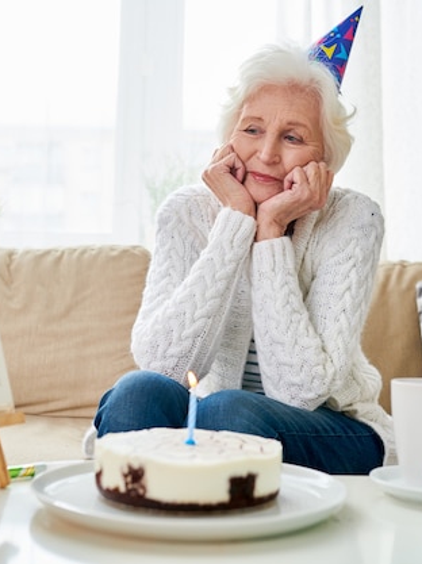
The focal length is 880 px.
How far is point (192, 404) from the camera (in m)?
0.90
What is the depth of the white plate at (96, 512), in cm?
80.4
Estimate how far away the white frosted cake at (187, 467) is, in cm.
82.2
